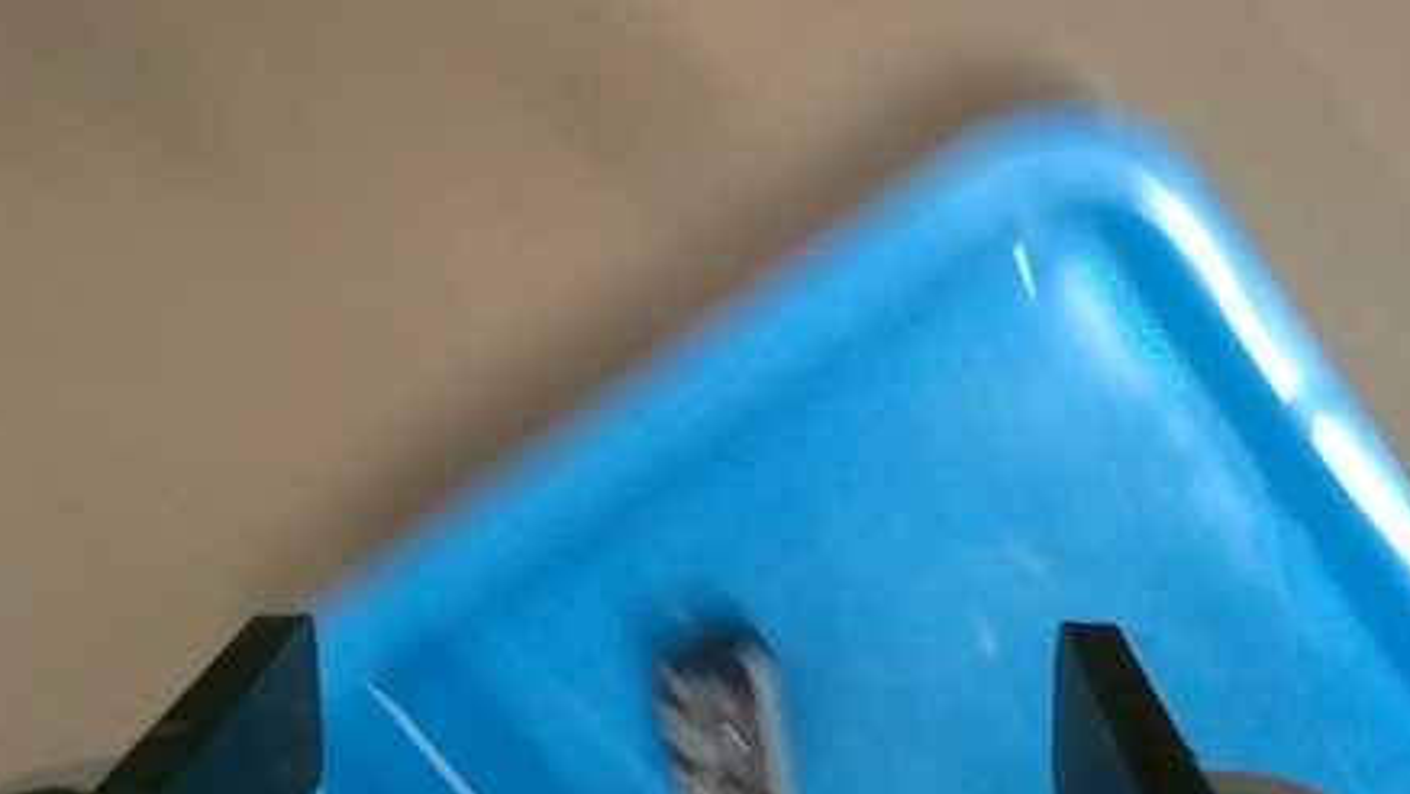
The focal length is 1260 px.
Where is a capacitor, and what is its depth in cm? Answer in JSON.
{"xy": [724, 740], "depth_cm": 31.2}
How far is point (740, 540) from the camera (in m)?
0.31
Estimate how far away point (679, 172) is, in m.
0.30
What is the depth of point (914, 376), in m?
0.30
